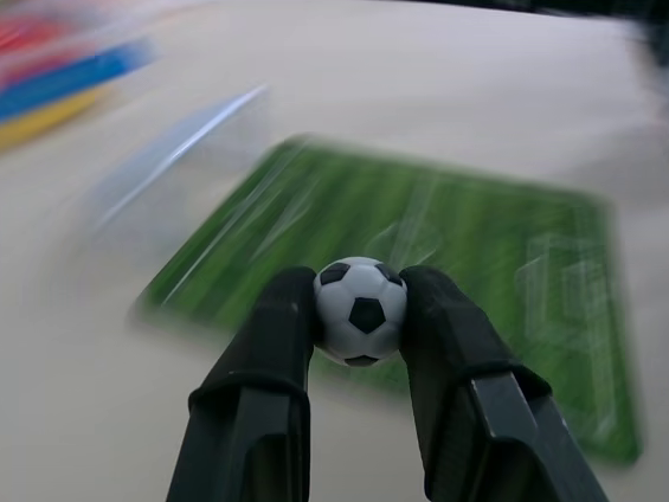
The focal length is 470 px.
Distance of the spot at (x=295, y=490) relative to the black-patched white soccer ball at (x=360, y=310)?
roughly 3.4 centimetres
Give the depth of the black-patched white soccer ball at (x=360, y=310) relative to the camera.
8.6 centimetres, roughly.
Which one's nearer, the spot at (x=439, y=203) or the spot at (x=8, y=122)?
That's the spot at (x=439, y=203).
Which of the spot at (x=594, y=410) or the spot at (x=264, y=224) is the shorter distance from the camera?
The spot at (x=594, y=410) is closer.
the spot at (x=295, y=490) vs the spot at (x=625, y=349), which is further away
The spot at (x=625, y=349) sits farther back.
